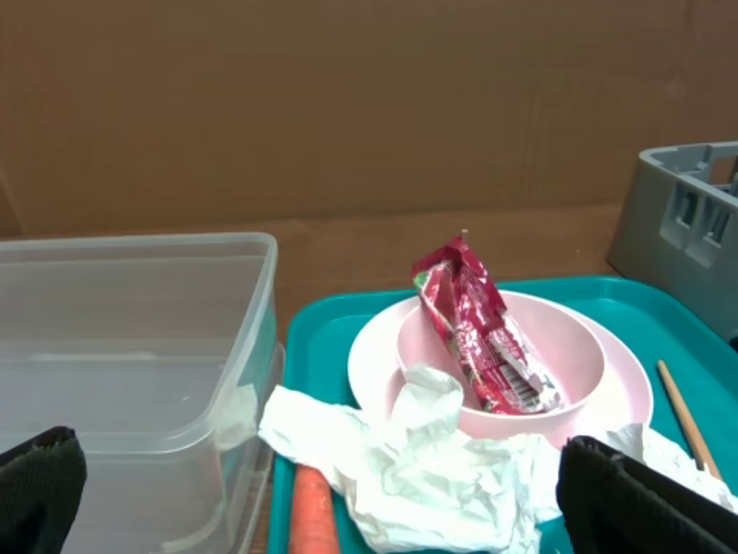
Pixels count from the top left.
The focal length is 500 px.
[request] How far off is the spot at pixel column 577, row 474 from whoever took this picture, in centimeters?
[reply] 9.4 centimeters or so.
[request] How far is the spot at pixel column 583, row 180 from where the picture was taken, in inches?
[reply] It's about 23.7 inches away.
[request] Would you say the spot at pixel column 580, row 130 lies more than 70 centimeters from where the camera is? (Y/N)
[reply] N
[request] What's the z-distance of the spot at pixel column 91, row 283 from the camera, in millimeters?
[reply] It's 357 millimeters away.
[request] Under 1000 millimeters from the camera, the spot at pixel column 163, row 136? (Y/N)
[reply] Y
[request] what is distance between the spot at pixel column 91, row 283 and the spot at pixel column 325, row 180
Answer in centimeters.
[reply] 30.0 centimeters or so.
